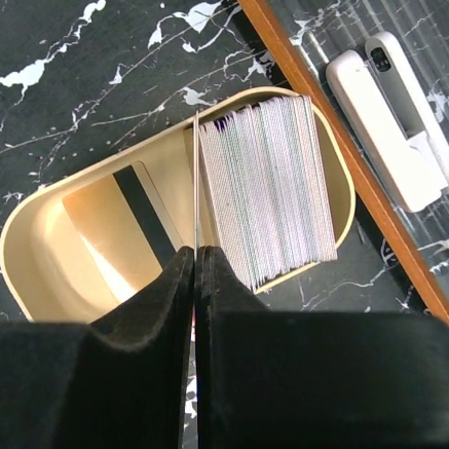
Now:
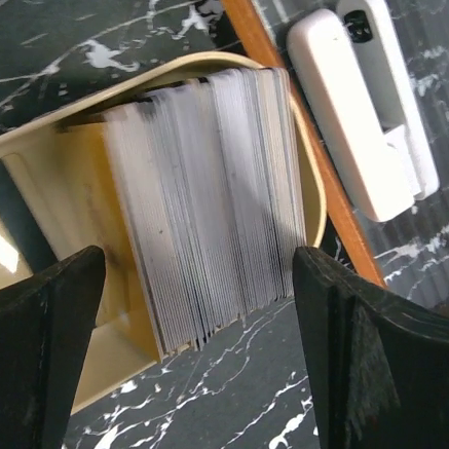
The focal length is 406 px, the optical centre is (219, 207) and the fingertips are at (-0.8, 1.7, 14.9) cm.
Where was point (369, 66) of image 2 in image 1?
[393, 87]
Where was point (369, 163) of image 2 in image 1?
[396, 163]
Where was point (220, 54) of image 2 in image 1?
[267, 88]
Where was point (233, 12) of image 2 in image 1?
[279, 60]
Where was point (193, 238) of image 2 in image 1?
[248, 210]
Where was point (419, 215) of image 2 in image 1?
out of view
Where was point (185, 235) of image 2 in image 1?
[243, 208]
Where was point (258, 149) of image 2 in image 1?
[292, 151]
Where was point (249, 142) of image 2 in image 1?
[286, 146]
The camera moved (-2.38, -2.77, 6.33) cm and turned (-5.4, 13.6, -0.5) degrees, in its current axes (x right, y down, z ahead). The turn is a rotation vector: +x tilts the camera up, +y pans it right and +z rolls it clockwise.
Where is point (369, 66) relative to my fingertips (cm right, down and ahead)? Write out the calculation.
Same point in image 1: (393, 87)
Lens distortion: small
Without the rotation = (393, 87) rotated by (5.4, -13.6, 0.5) degrees = (292, 55)
Parallax in x = 292 - 369 = -77 px
Pixels from centre = 292 - 219 = 73 px
Depth = (focal length × move right - pixels from centre × move ahead) / parallax = (406 × (-2.38) - 73 × 6.33) / (-77) = (-966.28 - 462.09) / (-77) = -1428.37 / (-77) = 18.6 cm
Right of the camera = (x - centre x) × depth / focal length = (369 - 219) × 18.6 / 406 = 6.9 cm
Down from the camera = (y - centre y) × depth / focal length = (66 - 207) × 18.6 / 406 = -6.5 cm
From the fingertips = (right, down, depth) - fingertips = (6.9, -6.5, 18.6) - (-0.8, 1.7, 14.9) = (7.7, -8.2, 3.7) cm
Is that point where the fingertips would close? no
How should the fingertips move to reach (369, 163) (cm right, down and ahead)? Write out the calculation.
Same point in image 1: (396, 163)
Lens distortion: small
Without the rotation = (396, 163) rotated by (5.4, -13.6, 0.5) degrees = (292, 129)
Parallax in x = 292 - 369 = -77 px
Pixels from centre = 292 - 219 = 73 px
Depth = (focal length × move right - pixels from centre × move ahead) / parallax = (406 × (-2.38) - 73 × 6.33) / (-77) = (-966.28 - 462.09) / (-77) = -1428.37 / (-77) = 18.6 cm
Right of the camera = (x - centre x) × depth / focal length = (369 - 219) × 18.6 / 406 = 6.9 cm
Down from the camera = (y - centre y) × depth / focal length = (163 - 207) × 18.6 / 406 = -2.0 cm
From the fingertips = (right, down, depth) - fingertips = (6.9, -2.0, 18.6) - (-0.8, 1.7, 14.9) = (7.7, -3.7, 3.7) cm
Is that point where the fingertips would close? no
